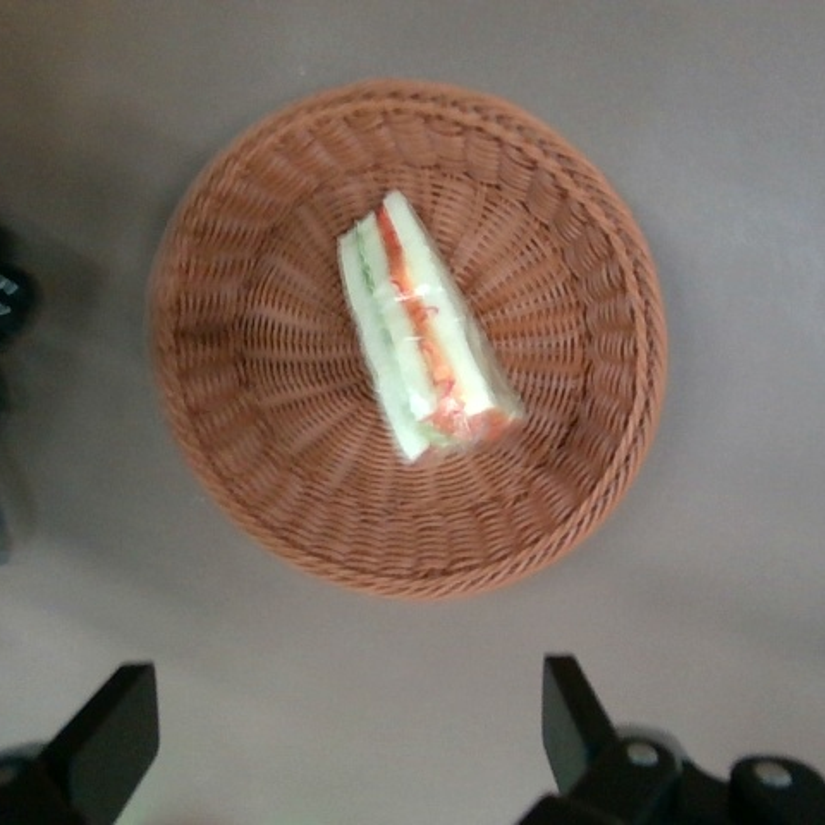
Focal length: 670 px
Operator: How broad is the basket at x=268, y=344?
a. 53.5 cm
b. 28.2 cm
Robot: b
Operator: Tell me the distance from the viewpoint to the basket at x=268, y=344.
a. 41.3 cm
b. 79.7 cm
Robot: a
